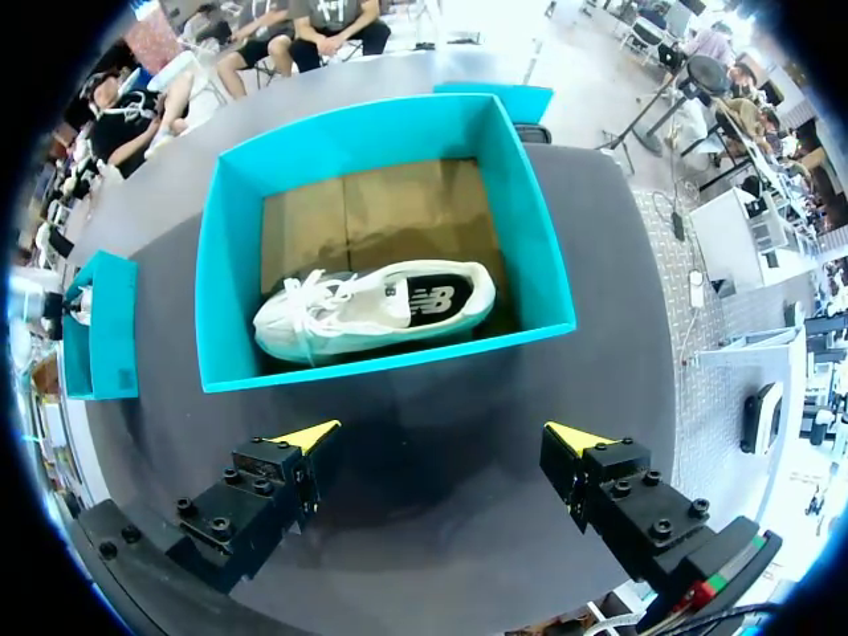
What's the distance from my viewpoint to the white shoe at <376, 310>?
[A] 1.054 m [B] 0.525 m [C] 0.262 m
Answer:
C
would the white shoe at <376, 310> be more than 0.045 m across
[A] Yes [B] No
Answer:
A
